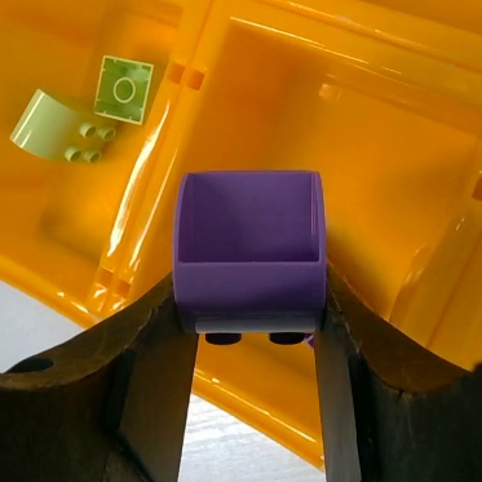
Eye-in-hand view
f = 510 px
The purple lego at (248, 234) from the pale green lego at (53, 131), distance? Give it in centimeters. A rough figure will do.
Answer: 18 cm
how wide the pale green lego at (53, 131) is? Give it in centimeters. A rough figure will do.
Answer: 3 cm
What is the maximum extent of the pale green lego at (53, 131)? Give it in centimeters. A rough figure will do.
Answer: 5 cm
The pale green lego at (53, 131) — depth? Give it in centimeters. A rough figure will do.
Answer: 26 cm
